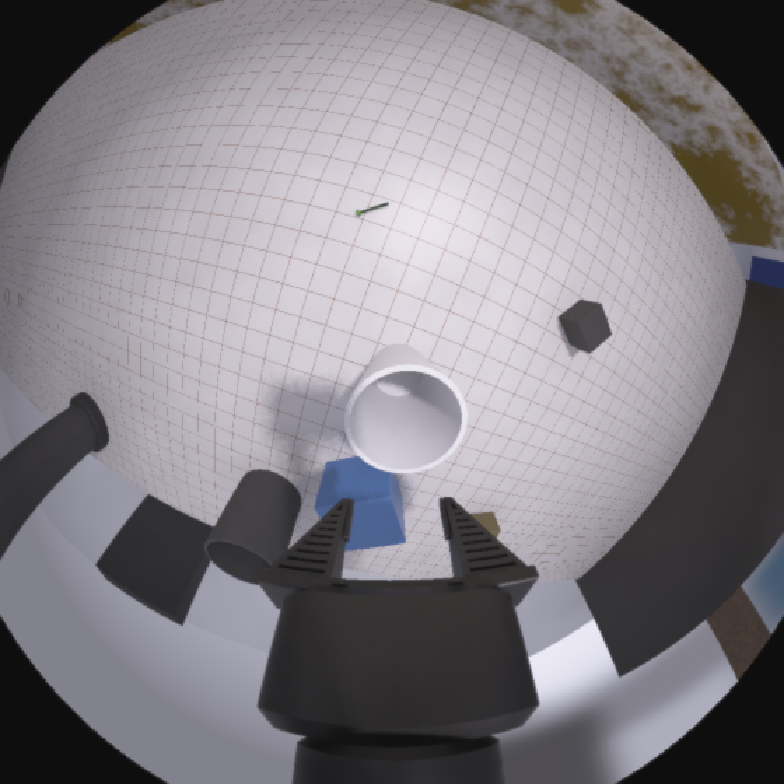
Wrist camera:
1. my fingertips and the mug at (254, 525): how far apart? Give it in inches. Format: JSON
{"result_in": 6.1}
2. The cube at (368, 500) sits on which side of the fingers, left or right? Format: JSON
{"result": "left"}
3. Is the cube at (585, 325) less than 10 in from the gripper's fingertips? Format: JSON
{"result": true}
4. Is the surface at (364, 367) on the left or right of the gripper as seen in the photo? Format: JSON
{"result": "left"}
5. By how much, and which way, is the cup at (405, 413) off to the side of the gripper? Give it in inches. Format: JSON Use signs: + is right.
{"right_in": 0.3}
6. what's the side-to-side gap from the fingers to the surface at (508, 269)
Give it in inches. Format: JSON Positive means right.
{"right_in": 3.6}
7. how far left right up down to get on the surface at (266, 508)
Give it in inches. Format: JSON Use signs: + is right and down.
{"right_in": -4.6, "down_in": 3.5}
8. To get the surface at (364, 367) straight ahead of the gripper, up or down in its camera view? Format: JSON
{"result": "up"}
